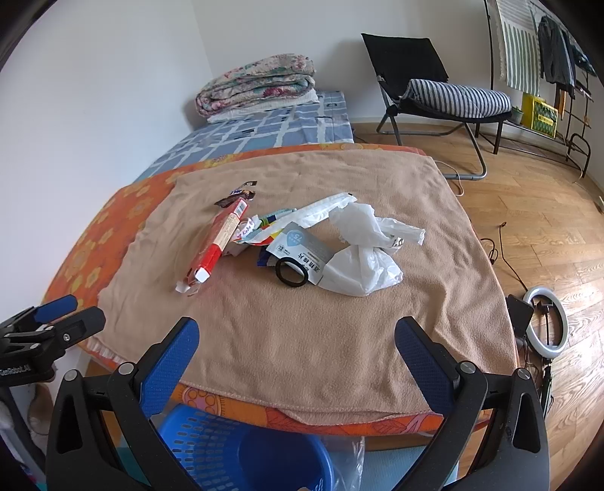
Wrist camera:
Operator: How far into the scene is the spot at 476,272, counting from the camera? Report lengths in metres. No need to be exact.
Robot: 0.25
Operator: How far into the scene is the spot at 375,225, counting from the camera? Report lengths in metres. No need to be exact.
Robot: 0.25
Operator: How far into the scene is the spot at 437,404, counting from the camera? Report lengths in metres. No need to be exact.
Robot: 0.06
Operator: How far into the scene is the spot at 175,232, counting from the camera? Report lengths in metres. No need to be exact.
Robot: 0.41
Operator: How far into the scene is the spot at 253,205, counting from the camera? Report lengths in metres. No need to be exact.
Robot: 0.41
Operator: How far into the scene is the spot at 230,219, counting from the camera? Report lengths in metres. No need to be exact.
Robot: 0.31
